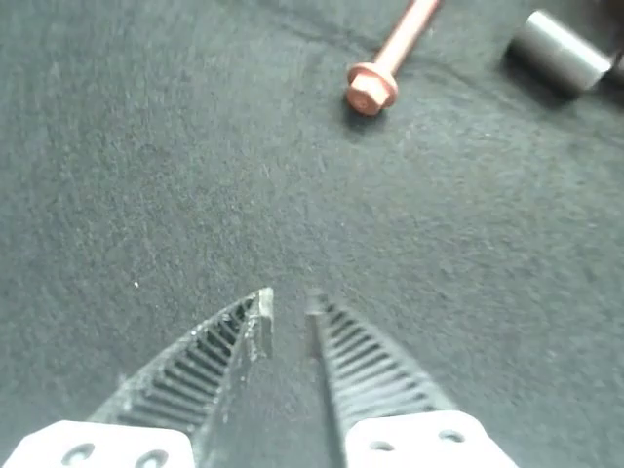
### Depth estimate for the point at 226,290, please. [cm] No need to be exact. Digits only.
15

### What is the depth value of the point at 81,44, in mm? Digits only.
167

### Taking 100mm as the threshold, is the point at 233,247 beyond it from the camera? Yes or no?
yes

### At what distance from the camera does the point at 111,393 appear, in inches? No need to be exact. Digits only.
6

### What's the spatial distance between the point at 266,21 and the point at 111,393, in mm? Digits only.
143

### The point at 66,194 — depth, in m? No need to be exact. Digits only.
0.16

